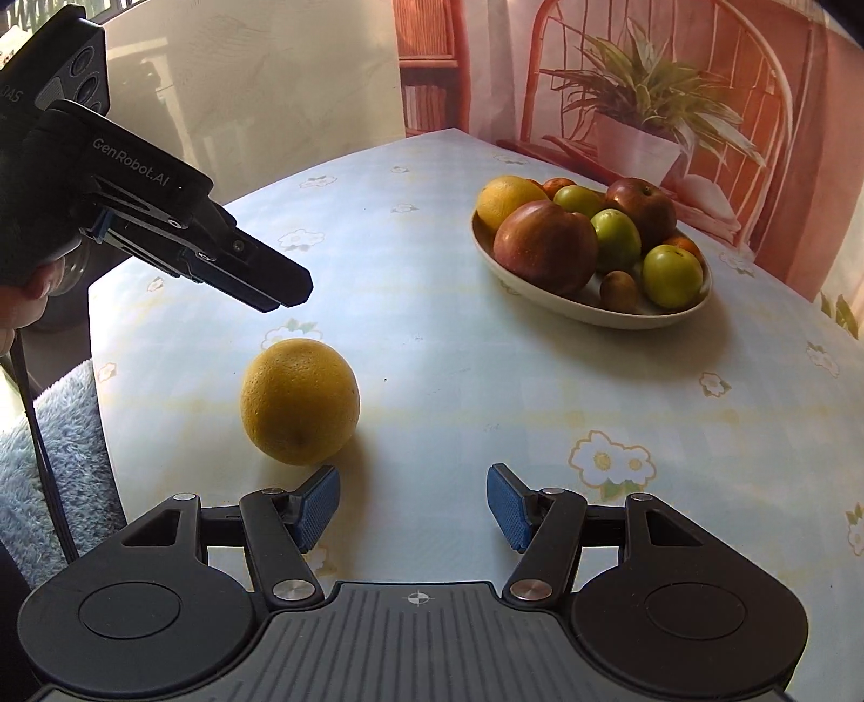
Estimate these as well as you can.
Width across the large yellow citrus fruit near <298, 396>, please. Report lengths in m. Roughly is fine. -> I'd estimate 0.05 metres.
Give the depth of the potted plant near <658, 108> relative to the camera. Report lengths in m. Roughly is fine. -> It's 0.36 metres away.
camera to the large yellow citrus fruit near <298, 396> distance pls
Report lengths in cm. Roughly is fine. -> Around 15 centimetres.
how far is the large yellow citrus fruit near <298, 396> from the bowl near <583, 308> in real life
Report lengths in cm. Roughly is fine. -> Close to 16 centimetres.
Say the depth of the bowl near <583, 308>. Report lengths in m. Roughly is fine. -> 0.21 metres or so.
